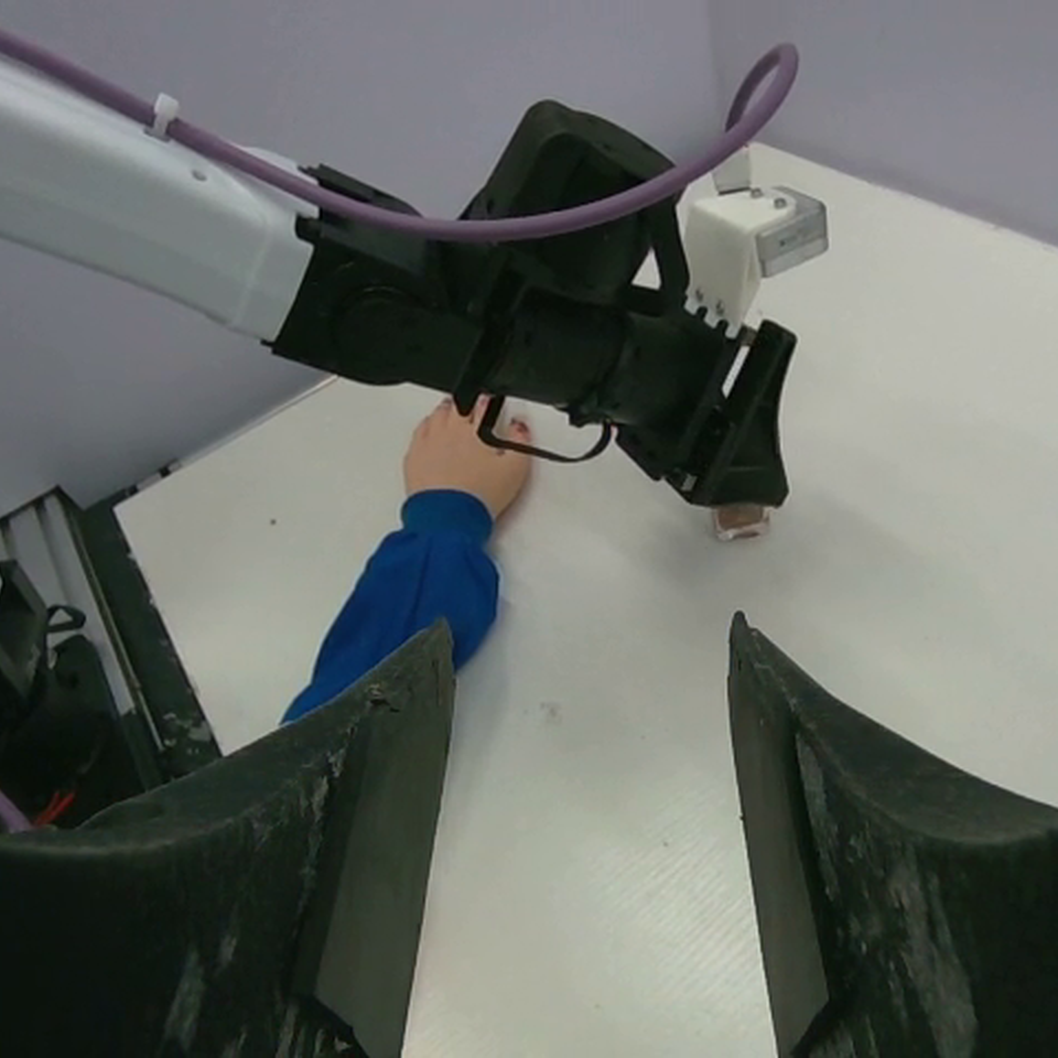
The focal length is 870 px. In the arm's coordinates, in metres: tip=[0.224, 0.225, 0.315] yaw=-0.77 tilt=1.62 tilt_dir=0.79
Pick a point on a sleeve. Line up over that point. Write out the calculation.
Sleeve: at (430, 571)
Spot straight below the gripper: (736, 1056)
Error right in the picture ≈ -0.146 m
Error up in the picture ≈ 0.238 m
Picture right, in the arm's axes = (cos(yaw), sin(yaw)) = (cos(-0.77), sin(-0.77)) = (0.718, -0.696)
Picture up, in the arm's axes = (-sin(yaw), cos(yaw)) = (0.696, 0.718)
Move = error right × picture right + error up × picture up = -0.146 × (0.718, -0.696) + 0.238 × (0.696, 0.718) = (0.061, 0.272) m
Target = tip + move = (0.224, 0.225) + (0.061, 0.272) = (0.285, 0.497) m
Length of the move = √(0.061² + 0.272²) = 0.279 m
Already lined up (within 0.02 m)? 0.279 ≥ 0.02, so no
